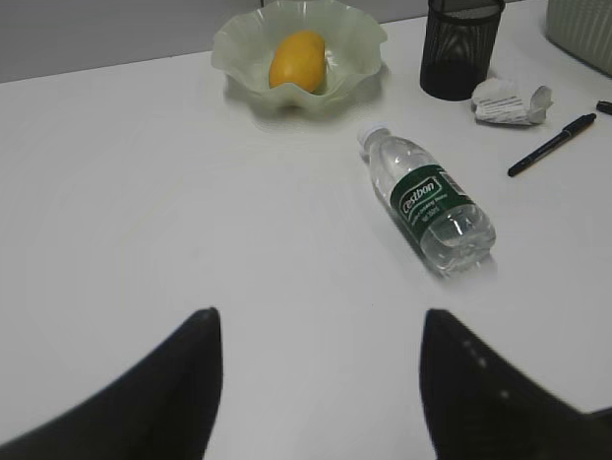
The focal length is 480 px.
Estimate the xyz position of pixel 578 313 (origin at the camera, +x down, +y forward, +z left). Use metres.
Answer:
(0.066, 0.388, -0.216)

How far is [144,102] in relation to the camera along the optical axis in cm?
60.9

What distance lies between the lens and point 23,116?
1.979 ft

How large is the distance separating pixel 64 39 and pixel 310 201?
1.351 feet

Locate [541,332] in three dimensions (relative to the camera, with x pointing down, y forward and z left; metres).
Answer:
(0.079, 0.380, -0.183)

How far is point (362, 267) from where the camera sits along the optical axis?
42.9 cm

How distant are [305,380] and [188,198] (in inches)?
9.01

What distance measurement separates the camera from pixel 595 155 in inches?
19.77

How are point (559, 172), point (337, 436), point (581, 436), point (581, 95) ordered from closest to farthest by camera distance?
point (581, 436)
point (337, 436)
point (559, 172)
point (581, 95)

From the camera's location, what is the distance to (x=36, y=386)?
0.38 m

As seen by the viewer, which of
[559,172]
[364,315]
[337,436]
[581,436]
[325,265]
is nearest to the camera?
[581,436]

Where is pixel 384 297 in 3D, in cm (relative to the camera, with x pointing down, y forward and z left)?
(5.7, 40.7, -6.6)

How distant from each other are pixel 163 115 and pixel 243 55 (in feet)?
0.43

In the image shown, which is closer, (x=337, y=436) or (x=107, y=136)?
(x=337, y=436)

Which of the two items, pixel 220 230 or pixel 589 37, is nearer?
pixel 220 230

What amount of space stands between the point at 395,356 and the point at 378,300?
5.0 centimetres

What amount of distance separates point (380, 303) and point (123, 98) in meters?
0.43

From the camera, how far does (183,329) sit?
10.5 cm

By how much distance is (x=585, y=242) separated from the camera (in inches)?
17.00

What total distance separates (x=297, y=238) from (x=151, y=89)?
1.057 ft

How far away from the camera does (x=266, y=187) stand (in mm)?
499

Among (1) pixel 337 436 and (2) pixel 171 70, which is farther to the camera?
(2) pixel 171 70

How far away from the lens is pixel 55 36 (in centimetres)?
62.4
